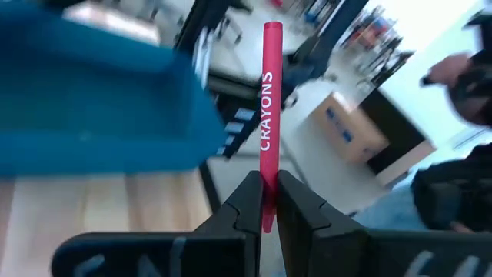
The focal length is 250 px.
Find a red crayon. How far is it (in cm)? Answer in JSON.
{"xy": [272, 28], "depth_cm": 9.4}
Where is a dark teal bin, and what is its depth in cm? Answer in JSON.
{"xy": [108, 110], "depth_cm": 31.9}
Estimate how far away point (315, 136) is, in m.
2.867
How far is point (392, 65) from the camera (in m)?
3.809
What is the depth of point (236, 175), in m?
1.700
